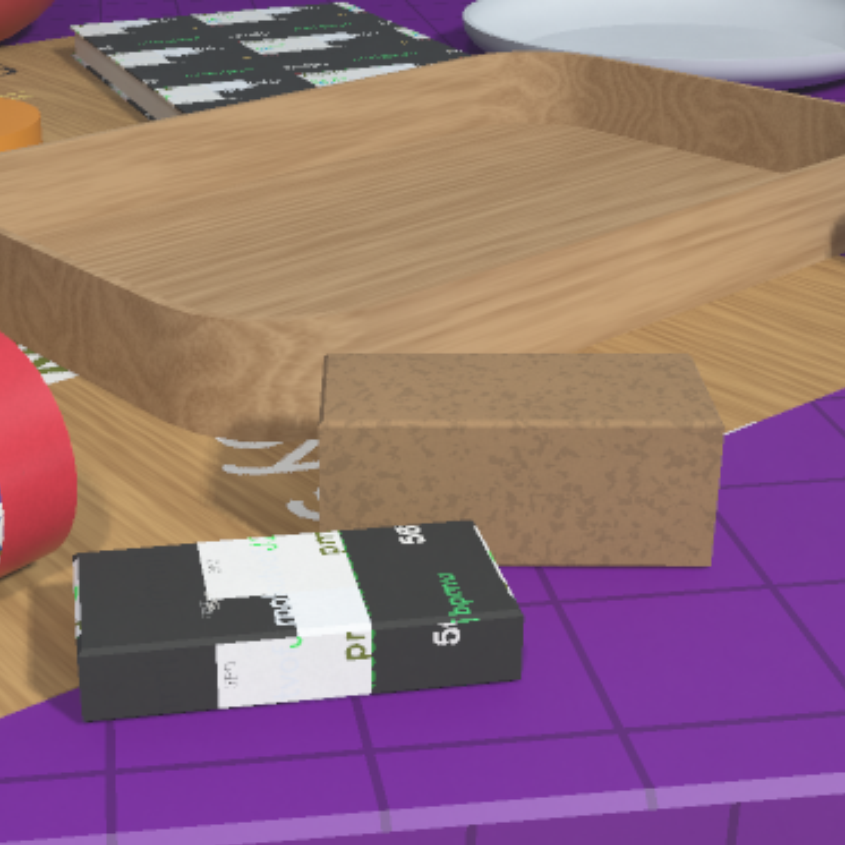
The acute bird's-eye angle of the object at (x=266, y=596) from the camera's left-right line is 12 degrees.
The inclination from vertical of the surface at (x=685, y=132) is 0 degrees.
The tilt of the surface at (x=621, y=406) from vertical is 90 degrees.
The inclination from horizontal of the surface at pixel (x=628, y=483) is 90 degrees.
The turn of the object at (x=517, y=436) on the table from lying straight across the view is 1 degree.
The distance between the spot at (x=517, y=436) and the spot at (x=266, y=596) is 5.2 centimeters.
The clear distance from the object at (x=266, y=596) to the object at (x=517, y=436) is 0.5 centimeters.
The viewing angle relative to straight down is 66 degrees.
